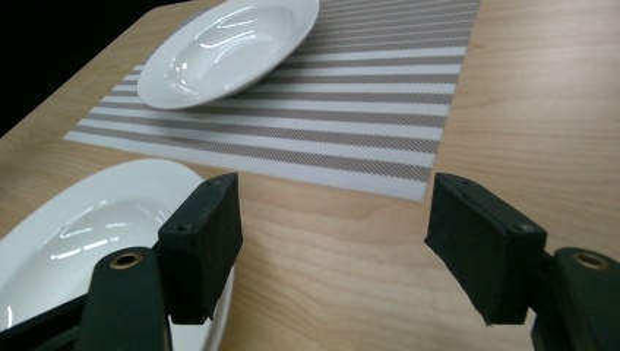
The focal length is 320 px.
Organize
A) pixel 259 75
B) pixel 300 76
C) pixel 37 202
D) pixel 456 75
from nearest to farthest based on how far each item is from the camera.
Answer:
pixel 456 75 → pixel 259 75 → pixel 300 76 → pixel 37 202

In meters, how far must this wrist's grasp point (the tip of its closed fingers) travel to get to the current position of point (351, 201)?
0.094

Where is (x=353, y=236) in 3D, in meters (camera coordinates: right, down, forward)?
(0.026, 0.036, 0.189)

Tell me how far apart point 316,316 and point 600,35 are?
0.856ft

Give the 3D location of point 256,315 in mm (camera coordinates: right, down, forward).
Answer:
(-30, 79, 179)

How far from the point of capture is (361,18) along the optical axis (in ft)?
1.105

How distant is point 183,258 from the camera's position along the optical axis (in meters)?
0.068

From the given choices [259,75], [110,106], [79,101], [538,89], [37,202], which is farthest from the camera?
[79,101]

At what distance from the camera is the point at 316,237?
0.196m

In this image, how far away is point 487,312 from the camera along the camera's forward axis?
7.2 cm

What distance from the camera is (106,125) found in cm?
39.4

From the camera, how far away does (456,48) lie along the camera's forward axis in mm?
256

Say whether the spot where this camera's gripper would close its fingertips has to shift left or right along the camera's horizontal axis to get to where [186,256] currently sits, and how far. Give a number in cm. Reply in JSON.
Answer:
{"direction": "left", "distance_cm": 3.5}

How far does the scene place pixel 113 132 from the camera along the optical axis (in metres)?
0.375

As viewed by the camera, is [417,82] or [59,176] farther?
[59,176]

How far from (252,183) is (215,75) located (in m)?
0.187

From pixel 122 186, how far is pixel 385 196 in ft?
0.606

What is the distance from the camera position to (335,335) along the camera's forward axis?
0.522 feet

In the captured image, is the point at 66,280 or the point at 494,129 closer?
the point at 494,129

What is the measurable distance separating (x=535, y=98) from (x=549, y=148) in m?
0.042

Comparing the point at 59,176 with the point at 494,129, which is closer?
the point at 494,129

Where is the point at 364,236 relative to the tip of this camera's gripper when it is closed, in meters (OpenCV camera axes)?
(0.024, 0.029, 0.074)

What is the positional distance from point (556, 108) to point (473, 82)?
0.055 metres

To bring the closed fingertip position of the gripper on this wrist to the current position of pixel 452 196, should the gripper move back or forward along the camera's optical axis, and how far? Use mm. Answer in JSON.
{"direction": "back", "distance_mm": 27}

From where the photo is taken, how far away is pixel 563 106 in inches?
7.57

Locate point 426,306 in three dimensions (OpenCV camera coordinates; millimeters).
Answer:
(57, 64, 153)
